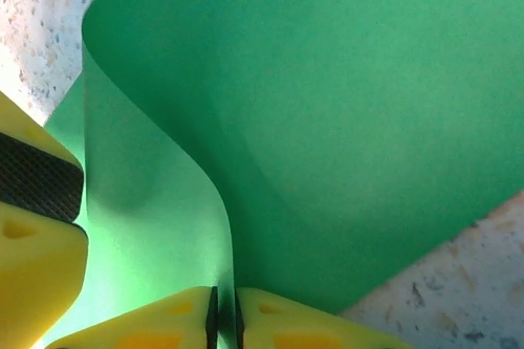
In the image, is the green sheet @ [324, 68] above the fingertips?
Yes.
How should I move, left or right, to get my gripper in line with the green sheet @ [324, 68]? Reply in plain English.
In the photo, the green sheet @ [324, 68] is found to the right of the gripper.
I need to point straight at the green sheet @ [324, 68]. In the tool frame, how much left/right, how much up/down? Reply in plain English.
The sideways and vertical offset from the gripper's axis to the green sheet @ [324, 68] is 20 mm right and 51 mm up.
